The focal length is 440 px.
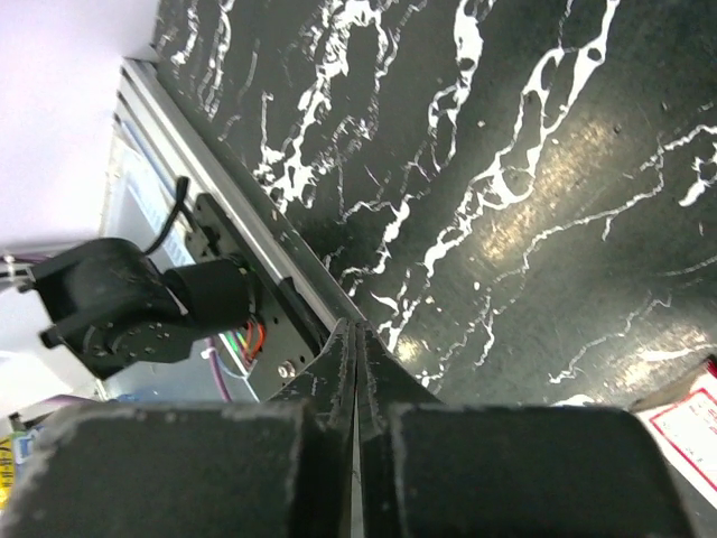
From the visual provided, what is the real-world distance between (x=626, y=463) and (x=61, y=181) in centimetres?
67.2

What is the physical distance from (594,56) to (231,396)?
412 millimetres

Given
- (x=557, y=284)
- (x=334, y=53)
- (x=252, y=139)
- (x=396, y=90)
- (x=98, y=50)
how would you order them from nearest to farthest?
(x=557, y=284) → (x=396, y=90) → (x=334, y=53) → (x=252, y=139) → (x=98, y=50)

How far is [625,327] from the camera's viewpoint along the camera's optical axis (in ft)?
0.647

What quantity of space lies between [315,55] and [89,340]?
0.235 metres

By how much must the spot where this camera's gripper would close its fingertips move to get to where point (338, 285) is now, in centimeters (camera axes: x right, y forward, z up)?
(-1.6, 17.0, 1.1)

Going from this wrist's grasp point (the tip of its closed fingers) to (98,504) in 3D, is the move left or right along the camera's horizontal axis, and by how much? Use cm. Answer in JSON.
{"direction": "left", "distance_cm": 1.6}

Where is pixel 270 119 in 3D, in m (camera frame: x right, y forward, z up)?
(-0.071, 0.337, 0.119)

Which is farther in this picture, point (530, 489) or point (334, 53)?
point (334, 53)

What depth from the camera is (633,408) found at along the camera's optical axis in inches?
7.87

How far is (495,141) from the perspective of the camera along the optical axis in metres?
0.223

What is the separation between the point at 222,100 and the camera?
1.231 ft

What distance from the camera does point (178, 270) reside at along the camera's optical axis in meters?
0.339

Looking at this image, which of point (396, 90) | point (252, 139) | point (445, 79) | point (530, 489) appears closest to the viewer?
point (530, 489)

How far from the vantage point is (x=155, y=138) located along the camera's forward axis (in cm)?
46.8

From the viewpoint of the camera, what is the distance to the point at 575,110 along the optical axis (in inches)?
7.71

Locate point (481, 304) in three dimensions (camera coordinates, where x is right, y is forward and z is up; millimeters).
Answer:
(66, 244, -17)

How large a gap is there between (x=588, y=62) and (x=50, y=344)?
321mm

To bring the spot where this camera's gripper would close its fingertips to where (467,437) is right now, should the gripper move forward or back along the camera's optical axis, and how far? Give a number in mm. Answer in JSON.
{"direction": "back", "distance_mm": 113}

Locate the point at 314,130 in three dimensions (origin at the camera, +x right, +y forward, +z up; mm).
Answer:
(-34, 308, 101)

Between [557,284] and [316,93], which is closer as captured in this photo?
[557,284]

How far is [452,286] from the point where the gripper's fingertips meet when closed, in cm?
12.0

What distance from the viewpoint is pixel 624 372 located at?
0.201 m

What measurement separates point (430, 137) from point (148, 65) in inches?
14.49

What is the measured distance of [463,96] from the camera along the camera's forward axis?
0.756 feet

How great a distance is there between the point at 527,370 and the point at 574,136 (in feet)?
0.392
